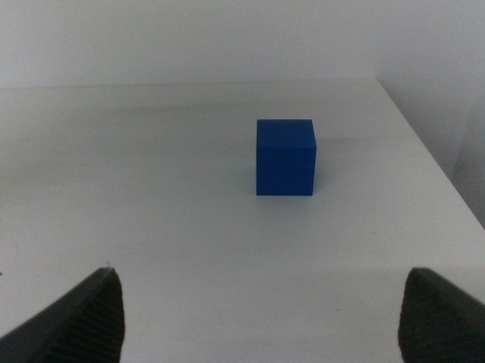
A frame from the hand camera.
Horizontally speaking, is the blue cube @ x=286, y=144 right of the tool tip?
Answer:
Yes.
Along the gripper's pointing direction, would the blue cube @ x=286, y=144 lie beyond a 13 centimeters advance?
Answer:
Yes.
